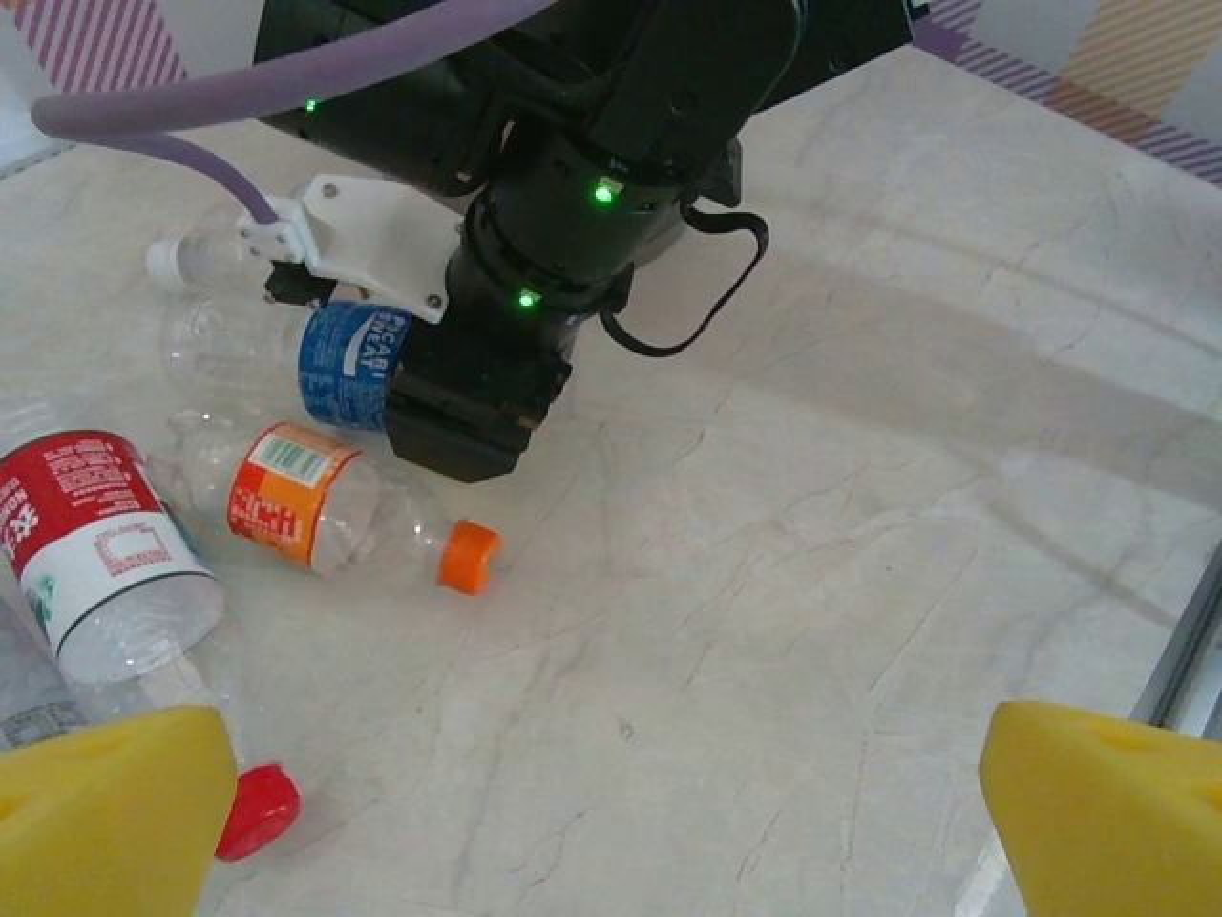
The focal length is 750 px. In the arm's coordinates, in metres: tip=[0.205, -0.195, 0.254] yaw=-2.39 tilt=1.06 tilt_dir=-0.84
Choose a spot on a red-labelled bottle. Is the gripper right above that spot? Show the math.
Red-labelled bottle: at (105, 554)
Where the gripper would land: (575, 902)
Gap right in the image ≈ -0.186 m
Gap up in the image ≈ 0.112 m
Image right, in the arm's axes = (cos(yaw), sin(yaw)) = (cos(-2.39), sin(-2.39)) = (-0.731, -0.683)
Image up, in the arm's axes = (-sin(yaw), cos(yaw)) = (0.683, -0.731)
Move = gap right × image right + gap up × image up = -0.186 × (-0.731, -0.683) + 0.112 × (0.683, -0.731) = (0.212, 0.045) m
Goal = tip + move = (0.205, -0.195) + (0.212, 0.045) = (0.417, -0.150) m
Distance to move = √(0.212² + 0.045²) = 0.217 m
Lined up (within 0.02 m)? 0.217 ≥ 0.02, so no
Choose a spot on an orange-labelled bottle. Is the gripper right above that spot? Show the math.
Orange-labelled bottle: at (306, 501)
Where the gripper would land: (575, 902)
Gap right in the image ≈ -0.116 m
Gap up in the image ≈ 0.143 m
Image right, in the arm's axes = (cos(yaw), sin(yaw)) = (cos(-2.39), sin(-2.39)) = (-0.731, -0.683)
Image up, in the arm's axes = (-sin(yaw), cos(yaw)) = (0.683, -0.731)
Move = gap right × image right + gap up × image up = -0.116 × (-0.731, -0.683) + 0.143 × (0.683, -0.731) = (0.182, -0.025) m
Goal = tip + move = (0.205, -0.195) + (0.182, -0.025) = (0.387, -0.220) m
Distance to move = √(0.182² + (-0.025)²) = 0.184 m
Lined up (within 0.02 m)? 0.184 ≥ 0.02, so no
